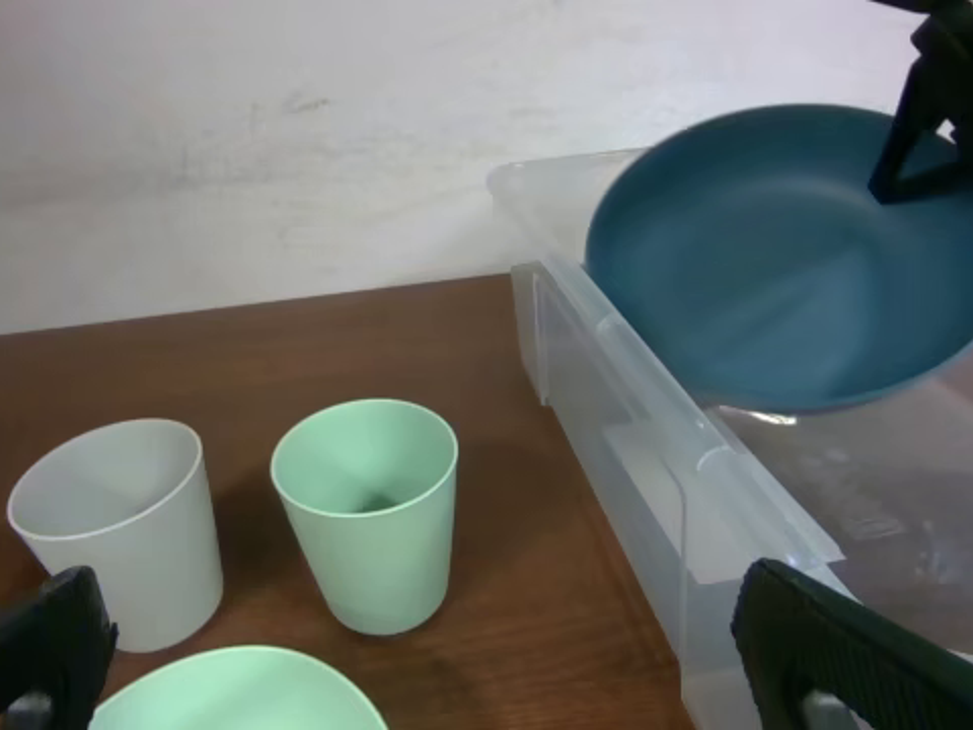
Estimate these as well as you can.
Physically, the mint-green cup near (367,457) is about 0.101 m in length.
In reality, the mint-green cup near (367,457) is 0.065 m wide.
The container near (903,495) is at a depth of 0.330 m.
